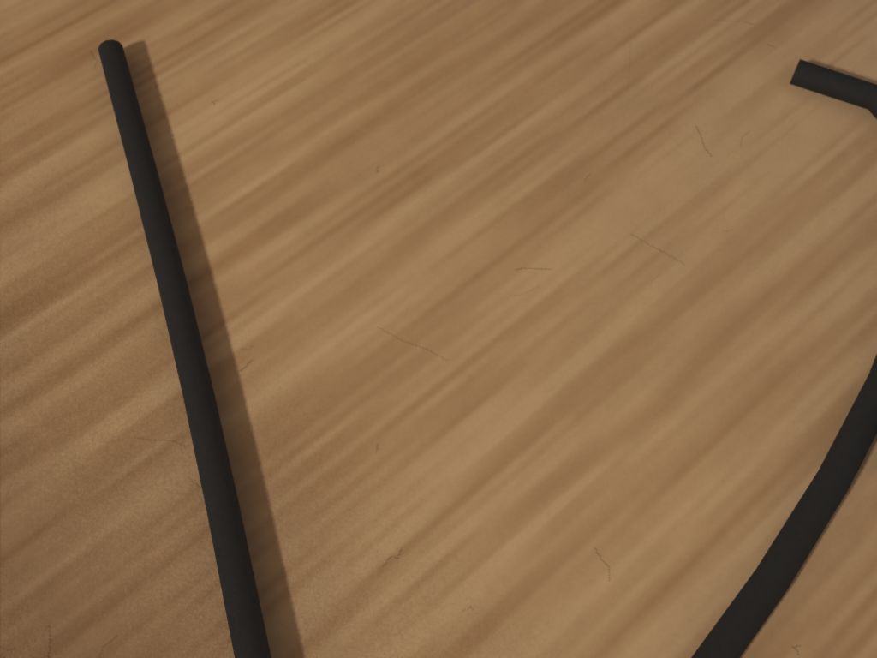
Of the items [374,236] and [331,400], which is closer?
[331,400]

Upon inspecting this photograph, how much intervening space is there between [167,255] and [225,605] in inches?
3.23

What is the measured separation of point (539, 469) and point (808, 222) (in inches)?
3.65

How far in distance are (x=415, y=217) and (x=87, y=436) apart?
3.53 inches

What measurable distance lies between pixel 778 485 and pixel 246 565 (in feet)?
0.353

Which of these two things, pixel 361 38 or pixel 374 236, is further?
pixel 361 38

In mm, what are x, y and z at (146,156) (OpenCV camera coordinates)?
(-71, -42, 239)

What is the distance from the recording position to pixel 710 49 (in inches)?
10.42

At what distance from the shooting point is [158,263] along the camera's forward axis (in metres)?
0.222

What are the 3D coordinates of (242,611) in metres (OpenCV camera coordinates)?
(-0.036, 0.052, 0.181)

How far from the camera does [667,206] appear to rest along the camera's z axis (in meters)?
0.237

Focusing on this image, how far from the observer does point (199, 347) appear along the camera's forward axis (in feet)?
0.696

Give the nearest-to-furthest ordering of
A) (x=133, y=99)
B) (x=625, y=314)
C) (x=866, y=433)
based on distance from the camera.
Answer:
(x=866, y=433) → (x=625, y=314) → (x=133, y=99)

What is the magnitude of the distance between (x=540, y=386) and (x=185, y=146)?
11.1cm

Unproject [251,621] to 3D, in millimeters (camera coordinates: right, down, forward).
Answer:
(-34, 54, 180)

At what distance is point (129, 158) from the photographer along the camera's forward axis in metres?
0.239

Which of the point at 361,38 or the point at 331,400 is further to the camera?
the point at 361,38

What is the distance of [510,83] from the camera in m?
0.259

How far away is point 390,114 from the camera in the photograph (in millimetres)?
254

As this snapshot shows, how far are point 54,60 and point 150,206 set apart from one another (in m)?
0.067

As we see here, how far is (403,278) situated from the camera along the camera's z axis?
227mm

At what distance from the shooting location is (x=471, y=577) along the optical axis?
19.1 cm

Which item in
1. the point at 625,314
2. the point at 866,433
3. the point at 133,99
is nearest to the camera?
the point at 866,433
